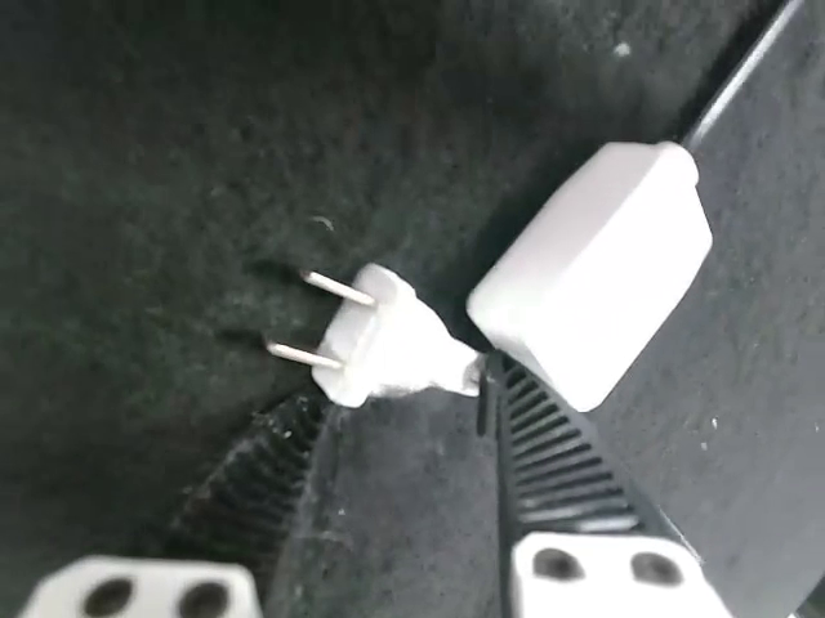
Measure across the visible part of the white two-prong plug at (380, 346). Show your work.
Real span ~ 2.4 cm
Endpoints: (336, 402), (418, 300)
Span in pixels = sqrt((418 - 336)**2 + (402 - 300)**2) = 131 px
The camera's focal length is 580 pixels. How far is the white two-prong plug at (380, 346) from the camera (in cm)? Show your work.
Depth = focal length * real span / span in pixels = 580 * 2.4 / 131 = 10.6 cm
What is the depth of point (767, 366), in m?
0.213
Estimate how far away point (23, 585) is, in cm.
9.9
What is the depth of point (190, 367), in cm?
9.8
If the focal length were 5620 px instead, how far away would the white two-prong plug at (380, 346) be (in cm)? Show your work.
Depth = focal length * real span / span in pixels = 5620 * 2.4 / 131 = 103.0 cm
